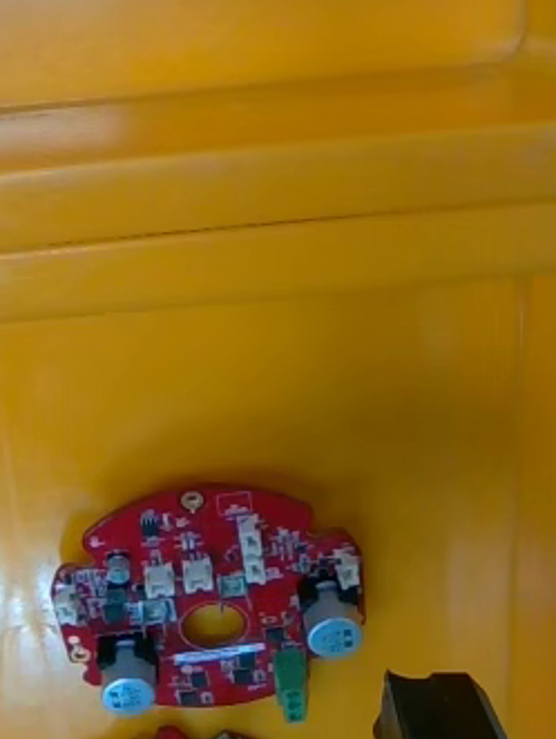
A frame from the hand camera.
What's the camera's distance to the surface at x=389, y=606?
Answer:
~285 mm.
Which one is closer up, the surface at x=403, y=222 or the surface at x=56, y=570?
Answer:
The surface at x=403, y=222.
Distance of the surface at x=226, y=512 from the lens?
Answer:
~251 mm.
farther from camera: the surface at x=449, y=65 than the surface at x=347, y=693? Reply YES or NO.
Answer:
NO.
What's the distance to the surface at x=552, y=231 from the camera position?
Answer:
~174 mm.
